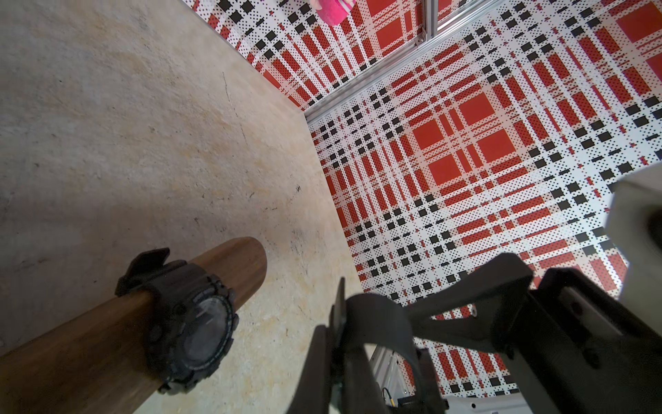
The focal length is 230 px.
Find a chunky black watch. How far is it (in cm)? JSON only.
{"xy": [189, 339], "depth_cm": 12.4}
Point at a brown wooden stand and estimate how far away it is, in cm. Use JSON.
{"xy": [79, 370], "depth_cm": 9.4}
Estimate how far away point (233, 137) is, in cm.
39.7
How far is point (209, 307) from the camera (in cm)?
13.8
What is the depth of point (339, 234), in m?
0.677
